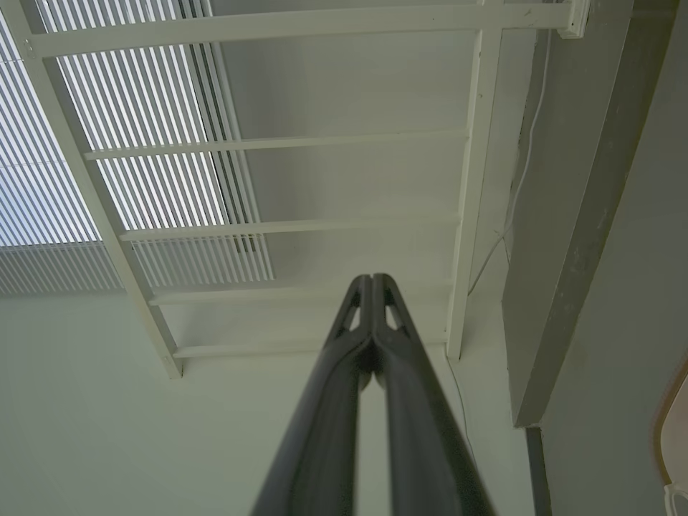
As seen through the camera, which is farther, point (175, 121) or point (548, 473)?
point (548, 473)

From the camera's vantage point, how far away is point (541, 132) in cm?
76.6

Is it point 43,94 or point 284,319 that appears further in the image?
point 284,319

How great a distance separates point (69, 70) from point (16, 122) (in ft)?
1.25

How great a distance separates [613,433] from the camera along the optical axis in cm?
67.0

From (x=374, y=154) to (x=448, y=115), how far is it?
0.22 metres

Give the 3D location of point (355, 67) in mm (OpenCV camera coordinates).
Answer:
(30, -474, 864)

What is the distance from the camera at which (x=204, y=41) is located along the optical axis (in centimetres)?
63.5

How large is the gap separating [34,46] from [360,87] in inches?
26.09

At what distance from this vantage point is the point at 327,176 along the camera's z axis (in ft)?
3.33

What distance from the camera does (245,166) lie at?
0.81m

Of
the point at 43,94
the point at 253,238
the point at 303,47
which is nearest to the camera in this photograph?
the point at 43,94

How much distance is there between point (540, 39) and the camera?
0.74 meters

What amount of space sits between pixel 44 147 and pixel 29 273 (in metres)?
0.50

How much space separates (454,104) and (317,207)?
473 mm

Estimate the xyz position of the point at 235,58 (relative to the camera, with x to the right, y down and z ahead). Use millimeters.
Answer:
(-262, -484, 848)

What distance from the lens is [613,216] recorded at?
2.087ft

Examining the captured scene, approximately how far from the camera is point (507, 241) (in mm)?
998

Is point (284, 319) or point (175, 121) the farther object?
point (284, 319)

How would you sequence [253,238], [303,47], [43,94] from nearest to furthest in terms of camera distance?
[43,94]
[303,47]
[253,238]

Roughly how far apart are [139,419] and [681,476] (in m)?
1.25

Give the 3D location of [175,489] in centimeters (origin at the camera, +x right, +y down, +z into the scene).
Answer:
(-47.5, 65.4, 99.4)

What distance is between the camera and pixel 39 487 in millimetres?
1018
